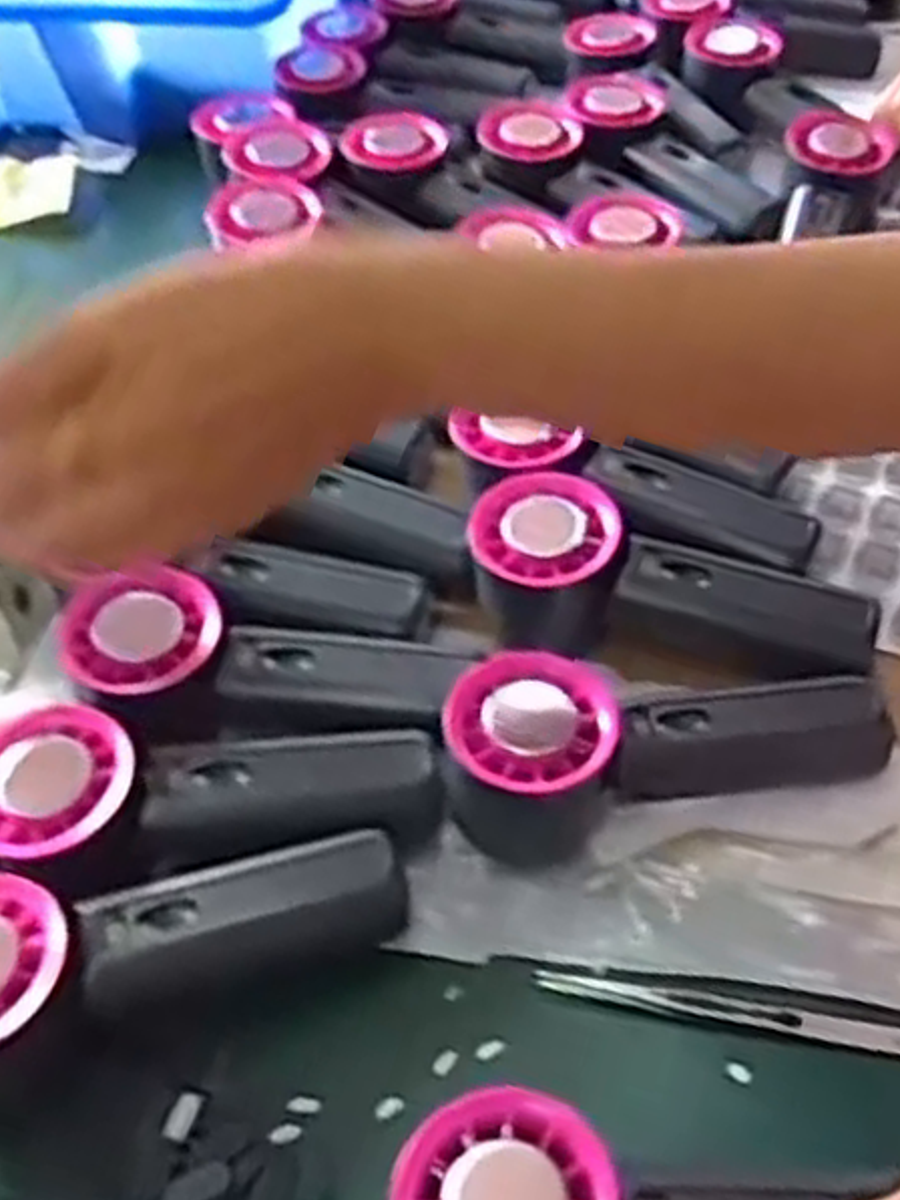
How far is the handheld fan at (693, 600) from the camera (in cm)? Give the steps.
Edges: (469, 560), (874, 605)
True size ≈ 15.9 cm
Size in the image = sqrt((874 - 469)^2 + (605 - 560)^2) = 407 px
Focal length ≈ 1320 px
Distance = focal length * true size / size in the image = 1320 * 15.9 / 407 = 51.6 cm
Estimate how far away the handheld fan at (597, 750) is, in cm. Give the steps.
Edges: (443, 758), (890, 758)
True size ≈ 15.9 cm
Size in the image = 890 - 443 = 447 px
Distance = focal length * true size / size in the image = 1320 * 15.9 / 447 = 47.0 cm
